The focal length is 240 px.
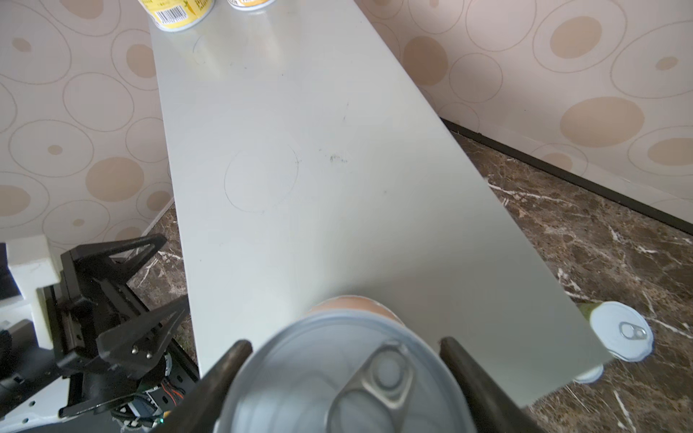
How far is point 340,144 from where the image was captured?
0.602 ft

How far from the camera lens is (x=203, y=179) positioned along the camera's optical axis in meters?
0.19

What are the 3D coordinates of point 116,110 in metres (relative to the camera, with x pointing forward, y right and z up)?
(0.496, -0.471, 0.198)

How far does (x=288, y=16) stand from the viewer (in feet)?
0.80

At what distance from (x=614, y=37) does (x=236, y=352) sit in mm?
551

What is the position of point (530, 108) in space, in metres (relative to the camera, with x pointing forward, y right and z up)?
(0.477, 0.363, 0.194)

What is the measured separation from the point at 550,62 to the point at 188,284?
1.893 ft

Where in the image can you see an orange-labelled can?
(338, 374)

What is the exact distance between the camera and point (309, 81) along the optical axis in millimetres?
211

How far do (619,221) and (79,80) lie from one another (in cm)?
102.4

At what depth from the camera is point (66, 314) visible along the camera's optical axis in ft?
0.75

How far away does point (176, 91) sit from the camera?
233 mm

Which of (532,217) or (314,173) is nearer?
(314,173)

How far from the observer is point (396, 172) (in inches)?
6.64

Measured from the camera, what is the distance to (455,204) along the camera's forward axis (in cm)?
15.5

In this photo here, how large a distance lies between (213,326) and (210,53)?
0.24 meters

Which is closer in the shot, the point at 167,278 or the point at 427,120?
the point at 427,120
